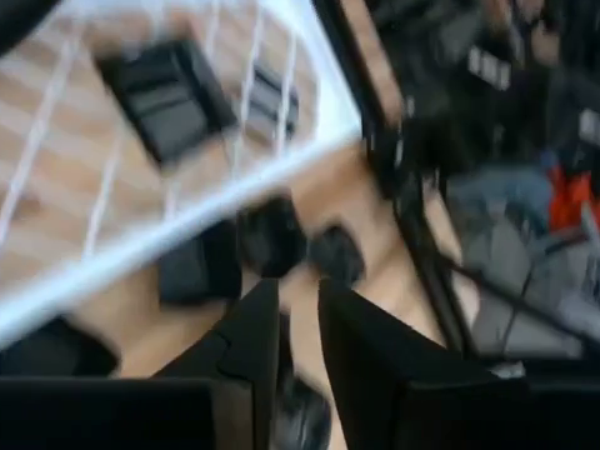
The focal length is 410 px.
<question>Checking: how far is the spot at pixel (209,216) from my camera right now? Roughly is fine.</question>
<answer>about 23 cm</answer>
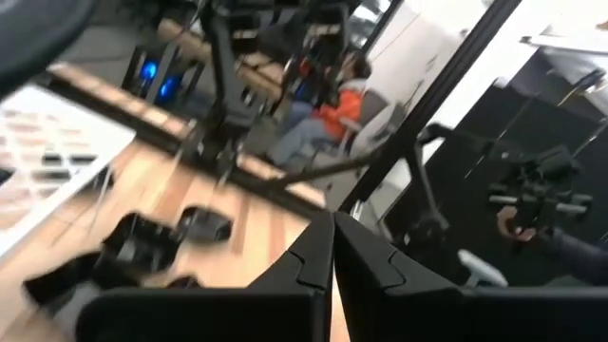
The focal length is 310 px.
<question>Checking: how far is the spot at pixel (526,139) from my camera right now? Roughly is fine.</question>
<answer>about 206 cm</answer>
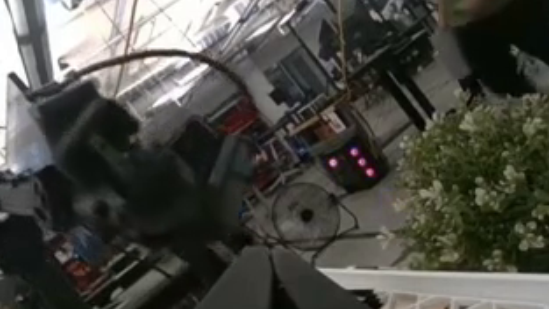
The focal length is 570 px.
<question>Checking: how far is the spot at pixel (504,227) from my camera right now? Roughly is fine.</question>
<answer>about 39 cm</answer>
